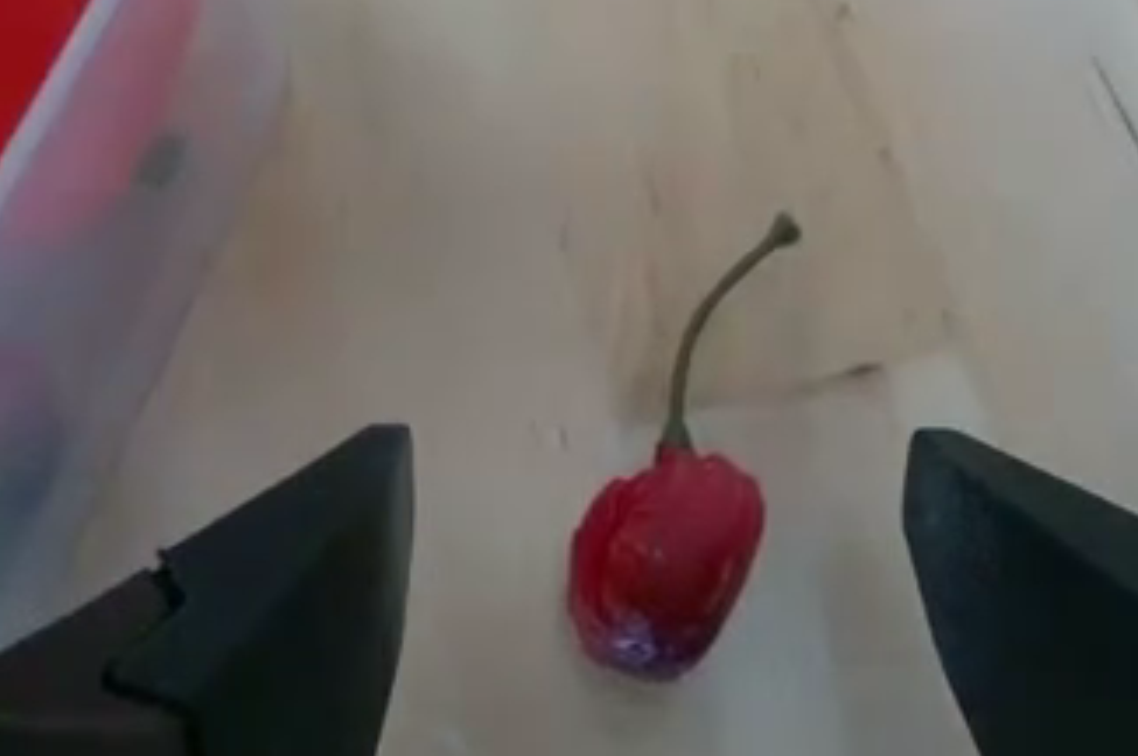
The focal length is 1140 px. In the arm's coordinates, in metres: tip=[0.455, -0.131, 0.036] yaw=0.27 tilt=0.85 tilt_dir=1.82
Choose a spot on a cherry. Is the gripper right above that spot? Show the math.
Cherry: pixel (663, 554)
Going straight down, the gripper lands at: (658, 497)
Gap right in the image: about -0.001 m
Gap up in the image: about -0.006 m
Image right, in the arm's axes = (cos(yaw), sin(yaw)) = (cos(0.27), sin(0.27)) = (0.964, 0.267)
Image up, in the arm's axes = (-sin(yaw), cos(yaw)) = (-0.267, 0.964)
Move = gap right * image right + gap up * image up = -0.001 * (0.964, 0.267) + (-0.006) * (-0.267, 0.964) = (0.001, -0.006) m
New position = tip + move = (0.455, -0.131) + (0.001, -0.006) = (0.456, -0.137) m
Length of the move = sqrt(0.001^2 + (-0.006)^2) = 0.006 m
Lined up (within 0.02 m)? 0.006 < 0.02, so yes
